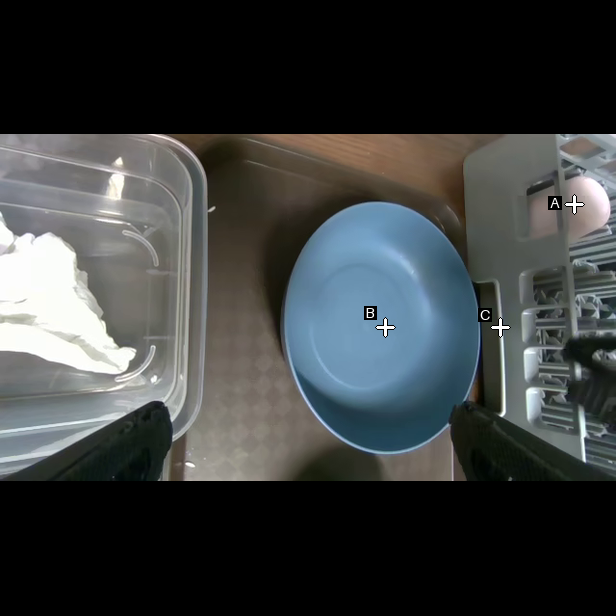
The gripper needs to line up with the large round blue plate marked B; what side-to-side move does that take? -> right 7.2 centimeters
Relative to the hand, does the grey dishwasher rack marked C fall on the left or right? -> right
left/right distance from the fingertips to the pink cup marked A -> right 26.0 centimeters
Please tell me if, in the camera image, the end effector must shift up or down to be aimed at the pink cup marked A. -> up
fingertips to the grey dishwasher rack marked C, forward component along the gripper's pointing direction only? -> 22.5 centimeters
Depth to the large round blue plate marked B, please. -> 30.4 centimeters
